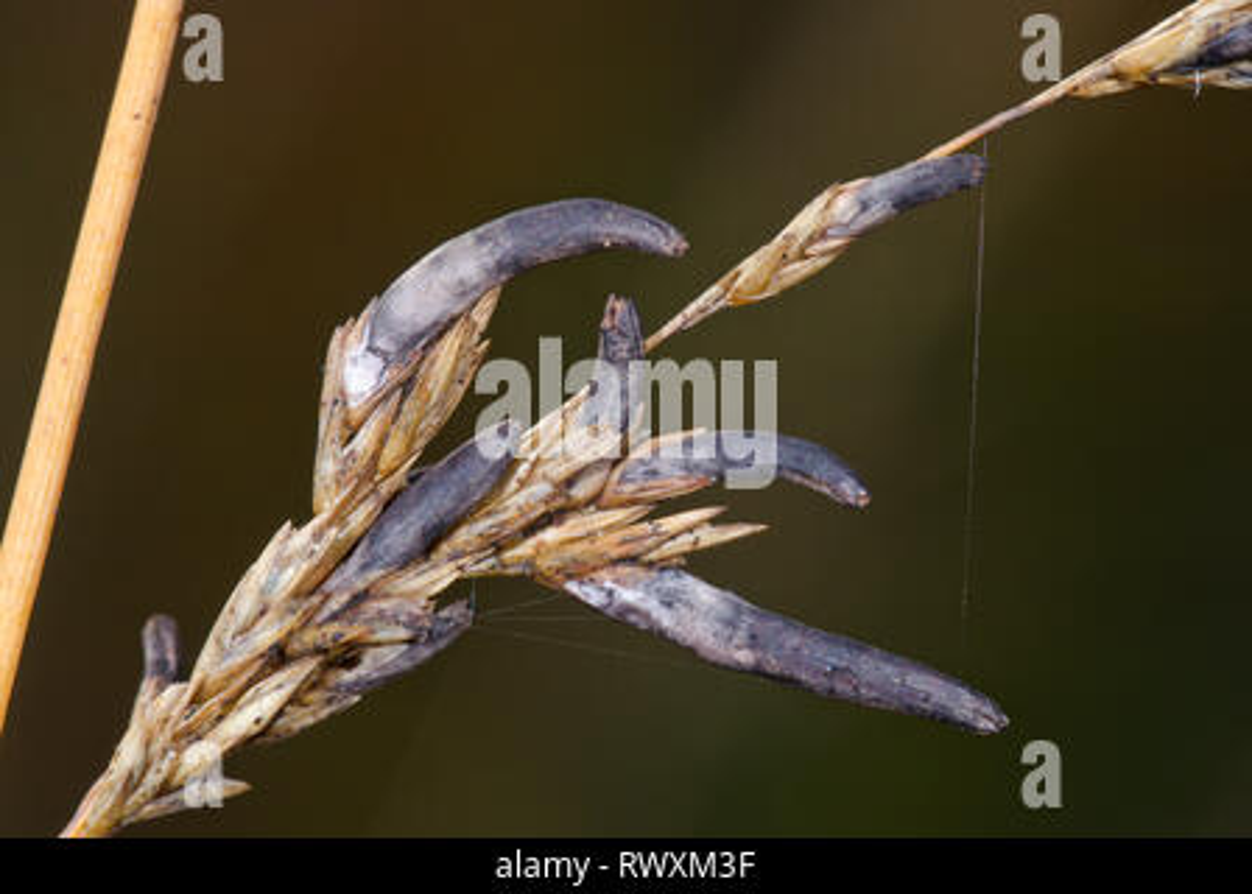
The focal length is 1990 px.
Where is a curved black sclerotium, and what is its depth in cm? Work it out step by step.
Position in the image: (778, 643)
Edge pixels: (565, 582), (1007, 722)
Size in pixels = sqrt((1007 - 565)^2 + (722 - 582)^2) = 464 px
Actual size ≈ 1.2 cm
Depth = focal length * actual size / size in pixels = 1990 * 1.2 / 464 = 5.1 cm
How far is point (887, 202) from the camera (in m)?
0.052
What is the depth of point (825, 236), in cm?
5.4
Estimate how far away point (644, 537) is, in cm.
5.4
